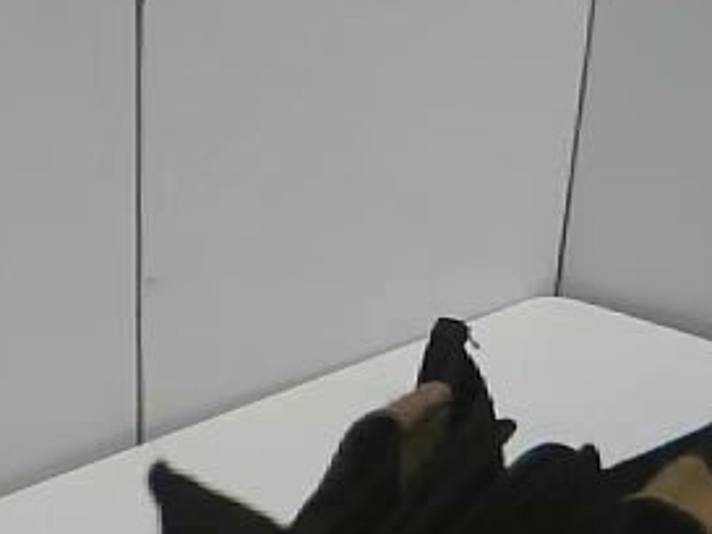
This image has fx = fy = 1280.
From where this photo was taken, how far away is point (402, 69)?
a) 78 centimetres
b) 329 centimetres
c) 126 centimetres
d) 203 centimetres
a) 78 centimetres
please estimate depth for point (306, 196)
a) 160 centimetres
b) 74 centimetres
b) 74 centimetres
Give me the range from the camera to point (272, 485).
a) 36 centimetres
b) 65 centimetres
b) 65 centimetres
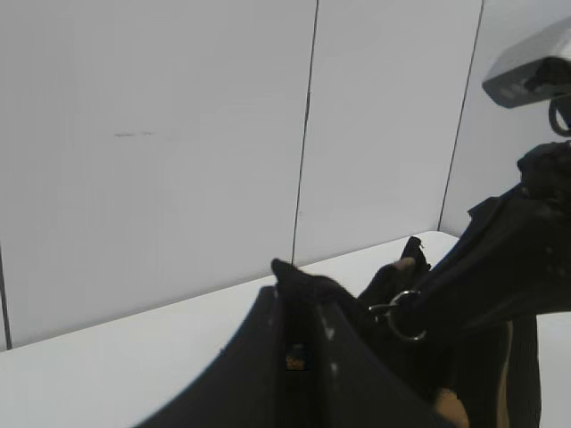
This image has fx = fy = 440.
From where this photo was taken, how far away is point (487, 188)?
a) 138 centimetres
b) 84 centimetres
c) 371 centimetres
d) 226 centimetres
b) 84 centimetres
please estimate depth for point (143, 282)
a) 185 centimetres
b) 102 centimetres
c) 56 centimetres
d) 338 centimetres
c) 56 centimetres
Give me the range from the camera to point (30, 390).
a) 28 centimetres
b) 60 centimetres
c) 86 centimetres
d) 41 centimetres
d) 41 centimetres
